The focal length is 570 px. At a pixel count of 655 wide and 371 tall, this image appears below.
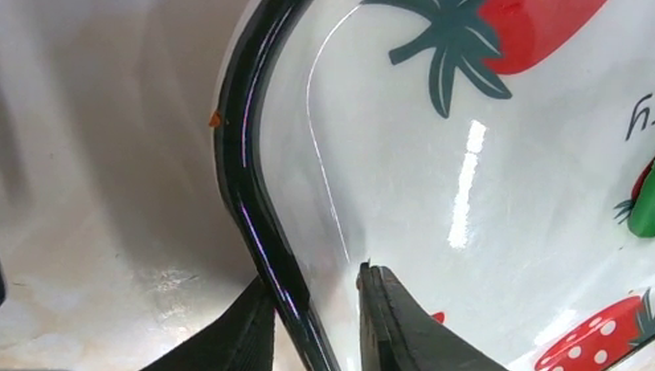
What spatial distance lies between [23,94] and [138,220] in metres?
0.04

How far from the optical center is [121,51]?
3.75 inches

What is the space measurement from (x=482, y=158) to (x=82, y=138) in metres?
0.10

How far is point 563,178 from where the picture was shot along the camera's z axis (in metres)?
0.18

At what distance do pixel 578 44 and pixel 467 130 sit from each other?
0.04 meters

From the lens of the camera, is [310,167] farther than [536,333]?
No

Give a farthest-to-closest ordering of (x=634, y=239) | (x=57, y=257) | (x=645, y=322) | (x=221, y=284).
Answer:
(x=645, y=322) → (x=634, y=239) → (x=221, y=284) → (x=57, y=257)

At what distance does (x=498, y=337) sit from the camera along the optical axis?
0.23 meters

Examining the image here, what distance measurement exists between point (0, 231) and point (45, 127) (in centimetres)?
2.3

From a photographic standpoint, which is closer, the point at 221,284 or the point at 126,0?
the point at 126,0

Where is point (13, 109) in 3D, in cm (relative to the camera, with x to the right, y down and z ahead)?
(-5.1, -1.2, 9.3)

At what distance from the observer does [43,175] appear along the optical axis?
0.10 m

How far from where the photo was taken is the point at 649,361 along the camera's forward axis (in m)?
0.37

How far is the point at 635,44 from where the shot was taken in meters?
0.16

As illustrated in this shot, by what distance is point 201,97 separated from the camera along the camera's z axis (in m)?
0.11

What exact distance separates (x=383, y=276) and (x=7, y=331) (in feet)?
0.28

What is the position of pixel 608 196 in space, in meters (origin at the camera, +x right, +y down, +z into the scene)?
(0.101, 0.004, 0.205)

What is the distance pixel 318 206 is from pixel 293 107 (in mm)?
30

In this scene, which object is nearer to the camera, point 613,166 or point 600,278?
point 613,166

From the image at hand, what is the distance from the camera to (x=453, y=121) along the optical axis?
5.66 inches

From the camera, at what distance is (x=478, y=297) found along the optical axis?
0.674 feet

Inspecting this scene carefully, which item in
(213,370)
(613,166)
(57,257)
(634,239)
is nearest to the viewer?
(213,370)

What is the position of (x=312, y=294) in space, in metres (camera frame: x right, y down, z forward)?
(-0.004, 0.031, 0.160)
